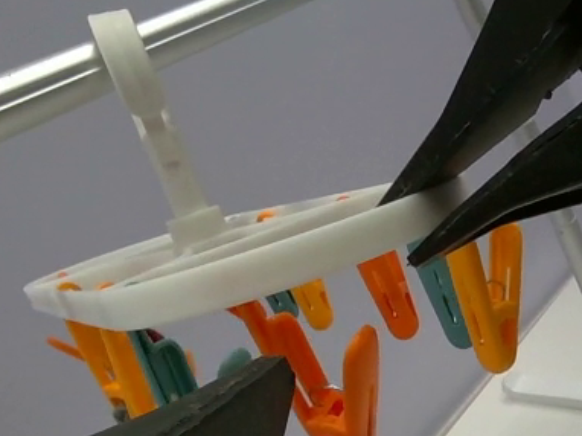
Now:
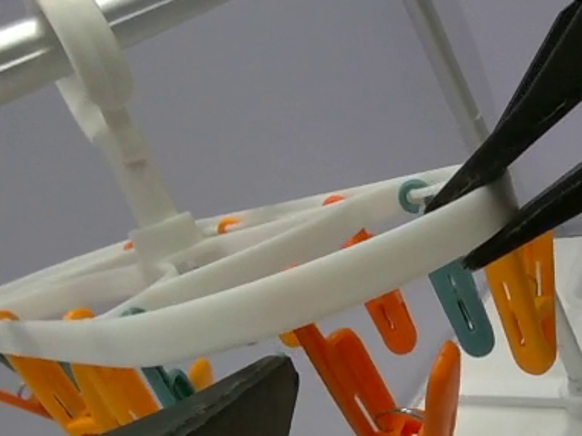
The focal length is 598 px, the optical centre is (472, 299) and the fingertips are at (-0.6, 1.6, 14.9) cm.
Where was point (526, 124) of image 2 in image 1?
[443, 140]
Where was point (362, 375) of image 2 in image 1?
[299, 354]
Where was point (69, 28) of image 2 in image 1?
[112, 51]
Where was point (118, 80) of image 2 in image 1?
[151, 93]
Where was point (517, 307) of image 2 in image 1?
[476, 307]
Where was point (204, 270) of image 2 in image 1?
[201, 255]
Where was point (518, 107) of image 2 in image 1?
[440, 119]
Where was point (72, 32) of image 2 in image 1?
[114, 54]
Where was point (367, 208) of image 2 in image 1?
[356, 206]
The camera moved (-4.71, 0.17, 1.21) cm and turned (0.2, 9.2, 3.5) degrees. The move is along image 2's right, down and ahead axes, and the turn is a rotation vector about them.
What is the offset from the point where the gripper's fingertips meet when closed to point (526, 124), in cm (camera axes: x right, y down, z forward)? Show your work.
Same point in image 1: (443, 140)
Lens distortion: small
With the camera's turn undone = (443, 140) rotated by (-0.2, -9.2, -3.5) degrees = (335, 144)
Shift in x = 335 − 526 = -191 px
Pixels from centre = 335 − 472 = -137 px
Depth = (focal length × move right − pixels from centre × move ahead) ÷ shift = (598 × (-4.71) − (-137) × 1.21) ÷ (-191) = (-2816.58 − (-165.77)) ÷ (-191) = -2650.81 ÷ (-191) = 13.9 cm
Right of the camera = (x − centre x) × depth ÷ focal length = (526 − 472) × 13.9 ÷ 598 = 1.3 cm
Down from the camera = (y − centre y) × depth ÷ focal length = (124 − 299) × 13.9 ÷ 598 = -4.1 cm
Offset = (right, down, depth) − fingertips = (1.3, -4.1, 13.9) − (-0.6, 1.6, 14.9) = (1.9, -5.7, -1.0) cm
Between the fingers? no
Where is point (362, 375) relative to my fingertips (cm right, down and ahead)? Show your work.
Same point in image 1: (299, 354)
Lens distortion: small
With the camera's turn undone = (299, 354) rotated by (-0.2, -9.2, -3.5) degrees = (193, 374)
Shift in x = 193 − 362 = -169 px
Pixels from centre = 193 − 472 = -279 px
Depth = (focal length × move right − pixels from centre × move ahead) ÷ shift = (598 × (-4.71) − (-279) × 1.21) ÷ (-169) = (-2816.58 − (-337.59)) ÷ (-169) = -2478.99 ÷ (-169) = 14.7 cm
Right of the camera = (x − centre x) × depth ÷ focal length = (362 − 472) × 14.7 ÷ 598 = -2.7 cm
Down from the camera = (y − centre y) × depth ÷ focal length = (375 − 299) × 14.7 ÷ 598 = 1.9 cm
Offset = (right, down, depth) − fingertips = (-2.7, 1.9, 14.7) − (-0.6, 1.6, 14.9) = (-2.1, 0.3, -0.2) cm
Between the fingers? maybe
